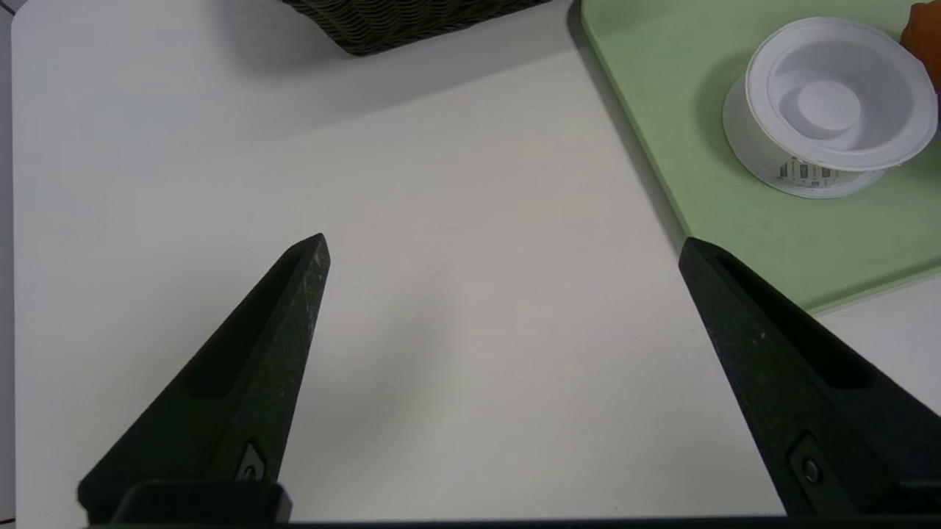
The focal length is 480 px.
- Ignoring horizontal offset, is the white container seen at (831, 101) down or up from the tray seen at (841, 248) in the frame?
- up
- From this view, does the white container seen at (831, 101) appear narrower than 58 millimeters?
- nope
- Centring the tray seen at (841, 248) horizontally in the frame: does it need to travel right or left?
- left
